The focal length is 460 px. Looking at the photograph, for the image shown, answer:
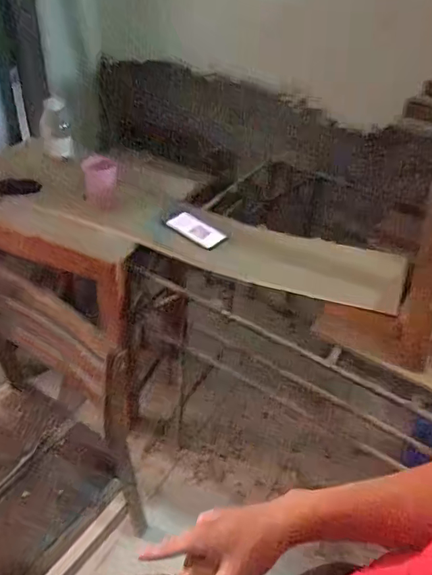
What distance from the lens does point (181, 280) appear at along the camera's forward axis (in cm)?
109.6

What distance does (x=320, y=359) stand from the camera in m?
0.964

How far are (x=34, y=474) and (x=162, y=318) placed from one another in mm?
445

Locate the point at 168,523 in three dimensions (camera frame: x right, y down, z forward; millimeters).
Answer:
(-139, 695, 1359)

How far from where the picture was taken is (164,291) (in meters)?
1.133

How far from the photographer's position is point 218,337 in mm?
1100

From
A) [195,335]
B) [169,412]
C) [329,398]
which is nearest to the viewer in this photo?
[329,398]

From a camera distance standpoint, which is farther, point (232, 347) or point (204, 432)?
point (204, 432)

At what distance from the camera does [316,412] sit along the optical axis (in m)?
1.058

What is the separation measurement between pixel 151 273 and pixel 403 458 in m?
0.689

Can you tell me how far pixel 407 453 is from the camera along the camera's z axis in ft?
3.121

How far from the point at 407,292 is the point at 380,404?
0.232 metres

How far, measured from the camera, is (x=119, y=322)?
125.7 cm

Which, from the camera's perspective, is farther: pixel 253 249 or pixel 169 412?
pixel 169 412

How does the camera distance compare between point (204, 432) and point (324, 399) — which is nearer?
point (324, 399)

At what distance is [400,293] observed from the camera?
3.086 feet

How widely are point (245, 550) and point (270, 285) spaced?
2.154 feet

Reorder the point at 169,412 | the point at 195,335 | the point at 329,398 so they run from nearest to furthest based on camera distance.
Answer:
the point at 329,398, the point at 195,335, the point at 169,412

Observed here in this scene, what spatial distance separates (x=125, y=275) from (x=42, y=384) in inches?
13.75

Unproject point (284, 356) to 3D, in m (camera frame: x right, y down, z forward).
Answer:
(0.148, 0.150, 1.005)

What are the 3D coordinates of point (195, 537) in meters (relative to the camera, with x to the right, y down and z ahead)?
(-0.020, 0.245, 0.453)

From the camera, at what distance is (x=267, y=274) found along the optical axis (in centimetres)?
104.7

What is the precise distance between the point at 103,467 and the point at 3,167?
842 millimetres
